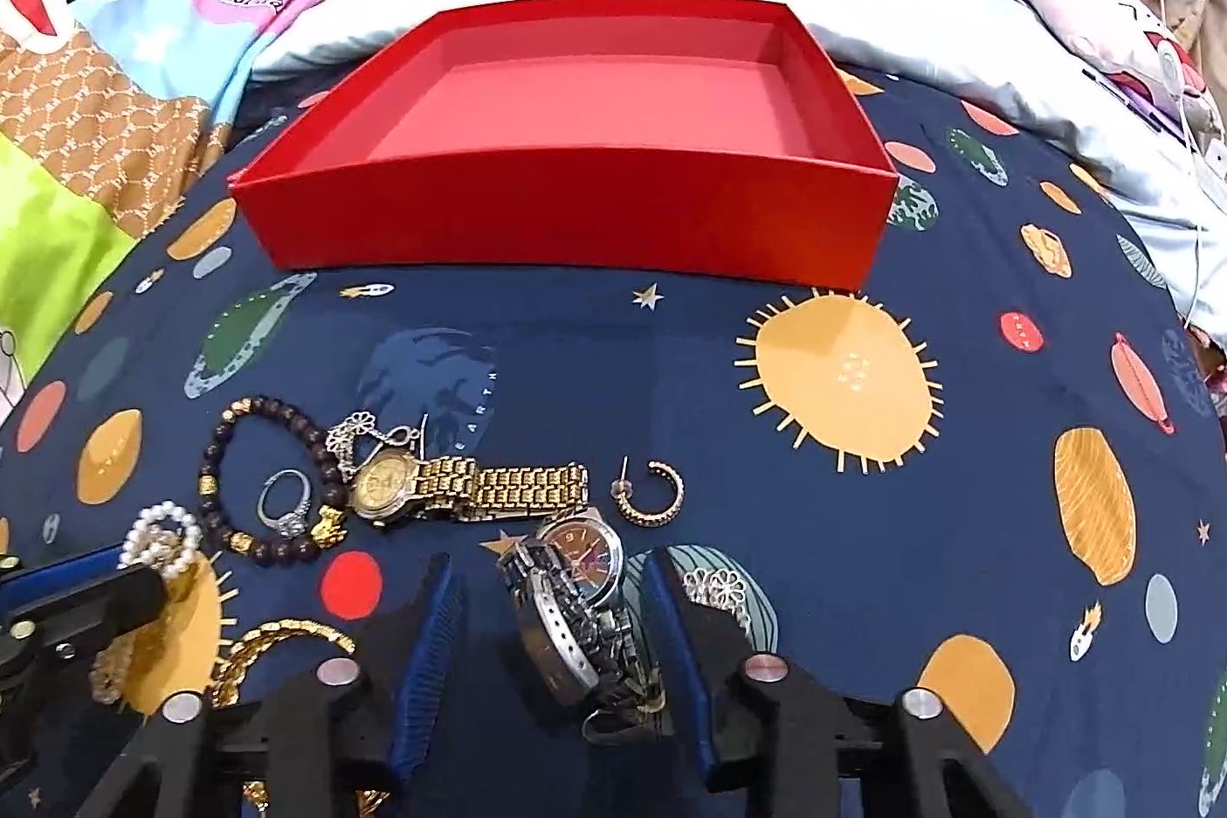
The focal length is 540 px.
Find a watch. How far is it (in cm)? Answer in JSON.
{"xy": [396, 483], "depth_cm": 14.5}
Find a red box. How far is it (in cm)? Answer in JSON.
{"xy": [624, 128], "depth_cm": 24.1}
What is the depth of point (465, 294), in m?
0.188
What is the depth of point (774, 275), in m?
0.164
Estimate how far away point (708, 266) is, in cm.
16.8
